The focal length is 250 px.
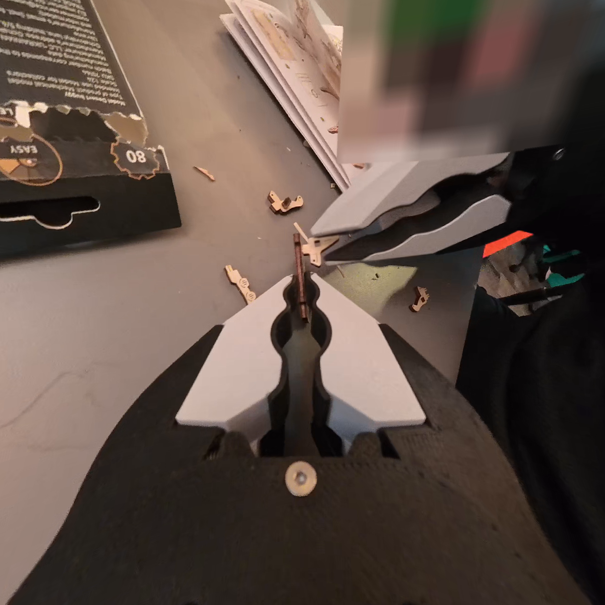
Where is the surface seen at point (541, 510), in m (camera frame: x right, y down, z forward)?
(0.171, 0.148, 0.181)

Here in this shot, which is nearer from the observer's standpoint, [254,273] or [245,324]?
[245,324]

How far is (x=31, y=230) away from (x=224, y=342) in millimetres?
88

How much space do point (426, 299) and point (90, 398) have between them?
24.4 cm

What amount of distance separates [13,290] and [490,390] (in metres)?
0.314

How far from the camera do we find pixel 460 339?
10.06 inches

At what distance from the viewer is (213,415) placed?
2.54 inches

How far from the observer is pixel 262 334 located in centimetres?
9.0

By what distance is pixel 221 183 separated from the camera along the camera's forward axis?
159 millimetres

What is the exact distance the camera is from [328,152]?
196 millimetres

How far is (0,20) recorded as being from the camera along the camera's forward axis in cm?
9.3

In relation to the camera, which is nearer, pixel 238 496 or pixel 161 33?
pixel 238 496

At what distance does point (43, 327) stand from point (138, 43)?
6.79 inches

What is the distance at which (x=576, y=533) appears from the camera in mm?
164

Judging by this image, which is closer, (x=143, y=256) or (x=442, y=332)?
(x=143, y=256)

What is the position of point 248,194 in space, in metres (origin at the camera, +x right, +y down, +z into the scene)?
(-0.035, -0.071, 0.167)

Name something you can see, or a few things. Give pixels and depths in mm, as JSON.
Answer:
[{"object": "black cardboard box", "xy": [82, 196], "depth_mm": 102}, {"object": "open instruction booklet", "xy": [288, 65], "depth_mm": 191}, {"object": "notched strip", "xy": [240, 284], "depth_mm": 144}, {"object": "grey table", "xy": [98, 327], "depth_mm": 110}, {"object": "dark wooden plate", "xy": [298, 258], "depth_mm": 141}]

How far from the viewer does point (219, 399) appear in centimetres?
6.8
